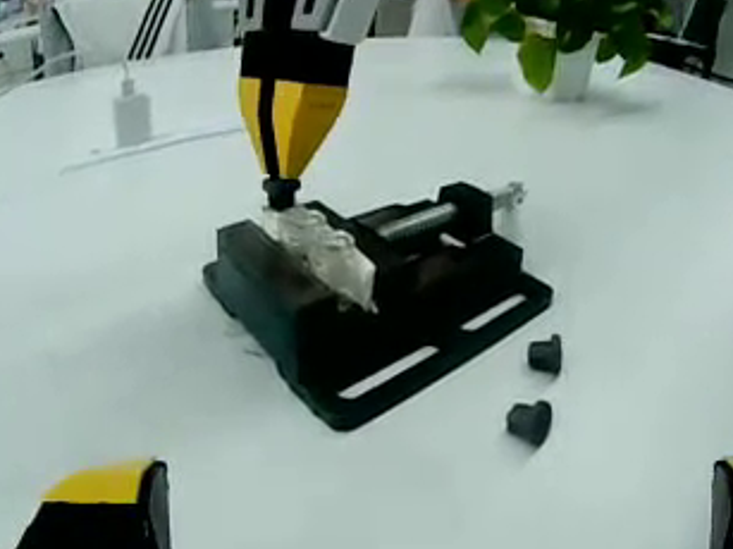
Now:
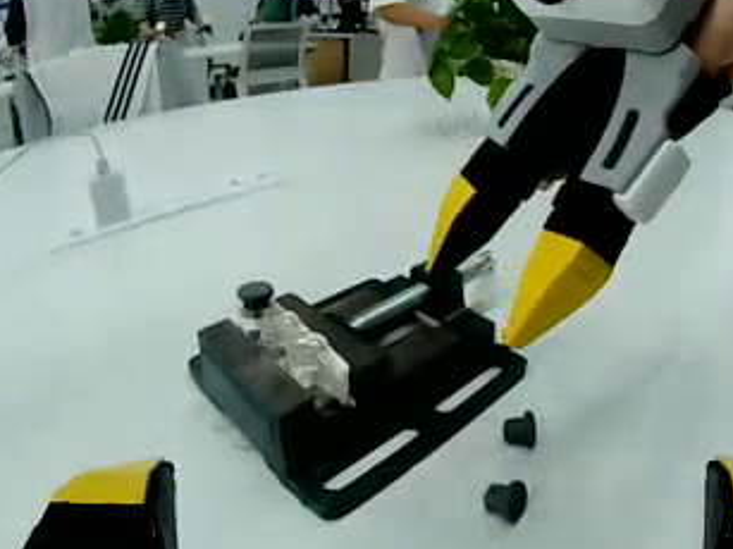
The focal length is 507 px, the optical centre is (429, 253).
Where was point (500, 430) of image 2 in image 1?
[524, 353]
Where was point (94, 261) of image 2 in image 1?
[112, 178]
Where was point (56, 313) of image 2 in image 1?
[68, 224]
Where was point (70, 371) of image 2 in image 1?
[78, 276]
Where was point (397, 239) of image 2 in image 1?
[422, 174]
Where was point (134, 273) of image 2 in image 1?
[153, 189]
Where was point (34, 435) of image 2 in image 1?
[34, 336]
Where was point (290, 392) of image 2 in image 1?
[312, 290]
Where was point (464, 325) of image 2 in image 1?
[491, 249]
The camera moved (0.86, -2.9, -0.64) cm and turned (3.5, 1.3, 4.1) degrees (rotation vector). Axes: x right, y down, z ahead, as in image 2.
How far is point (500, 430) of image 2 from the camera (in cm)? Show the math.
In image 1: (524, 353)
Lens distortion: too large to triangulate
Estimated depth ≈ 24.4 cm
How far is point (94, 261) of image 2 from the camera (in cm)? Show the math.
In image 1: (112, 178)
Lens distortion: too large to triangulate
Estimated depth ≈ 37.7 cm
